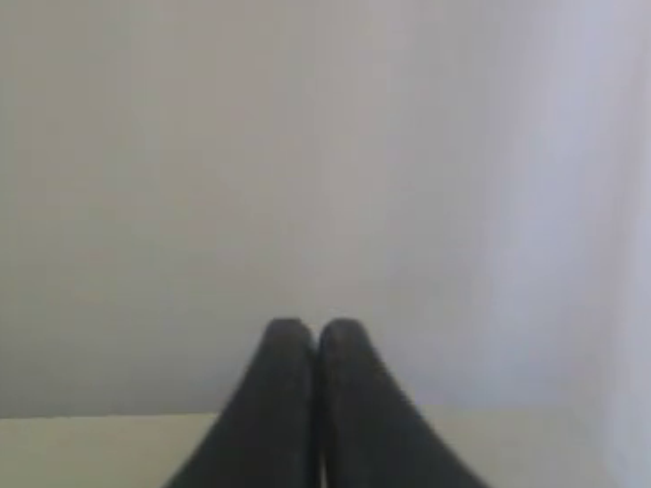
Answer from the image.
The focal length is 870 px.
1. Estimate depth: the point at <307, 279>.
71.6cm.
2. Camera distance of the point at <320, 197>?
About 69.1cm.
3. Out of the point at <522, 121> and the point at <297, 371>, which one is the farther away?
The point at <522, 121> is the more distant one.
4. How far from the camera would you say the point at <628, 263> is?
Somewhere near 72.9cm.
5. What's the range from the camera to the point at <183, 144>?
66.6cm from the camera.
6. Quick one: depth of the point at <600, 71>?
Its depth is about 67.0cm.
